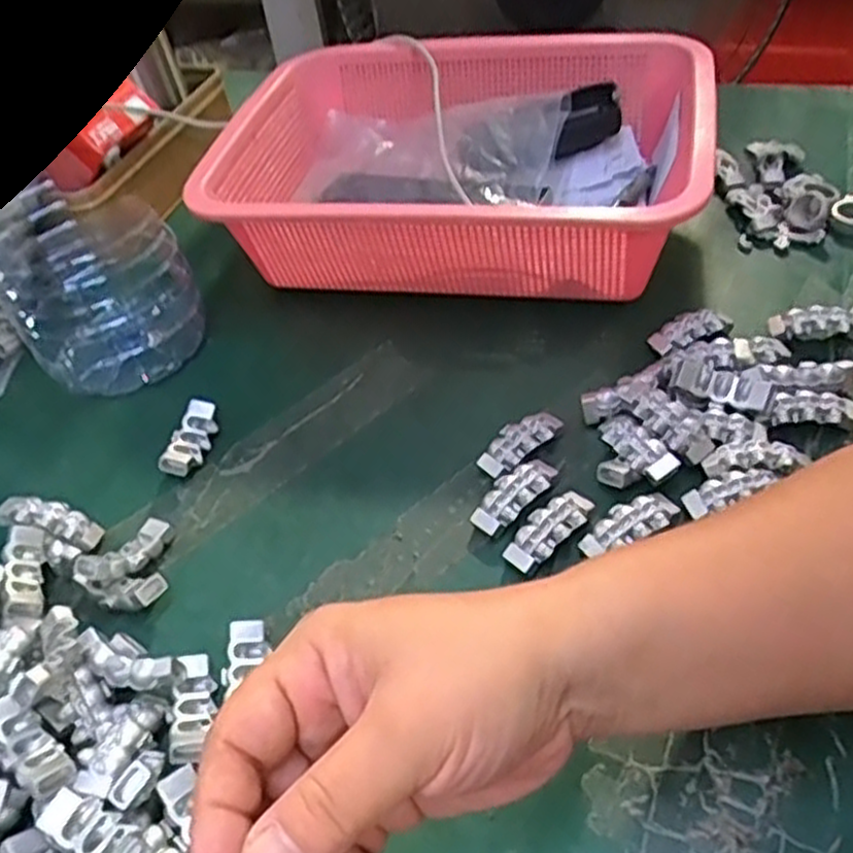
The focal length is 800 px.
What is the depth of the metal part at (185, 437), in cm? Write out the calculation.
Edge pixels: (212, 402), (172, 476)
Actual size ≈ 4.6 cm
Apparent size = √((212 − 172)² + (476 − 402)²) = 84 px
Depth = focal length × actual size ÷ apparent size = 800 × 4.6 ÷ 84 = 43.8 cm
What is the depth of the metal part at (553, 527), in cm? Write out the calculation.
Edge pixels: (510, 564), (581, 495)
Actual size ≈ 4.5 cm
Apparent size = √((581 − 510)² + (564 − 495)²) = 99 px
Depth = focal length × actual size ÷ apparent size = 800 × 4.5 ÷ 99 = 36.4 cm
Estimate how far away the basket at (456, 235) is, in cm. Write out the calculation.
Edge pixels: (190, 175), (715, 172)
Actual size ≈ 34.3 cm
Apparent size = √((715 − 190)² + (175 − 172)²) = 525 px
Depth = focal length × actual size ÷ apparent size = 800 × 34.3 ÷ 525 = 52.3 cm
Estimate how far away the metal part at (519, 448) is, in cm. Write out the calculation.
Edge pixels: (480, 469), (553, 415)
Actual size ≈ 4.6 cm
Apparent size = √((553 − 480)² + (469 − 415)²) = 91 px
Depth = focal length × actual size ÷ apparent size = 800 × 4.6 ÷ 91 = 40.4 cm
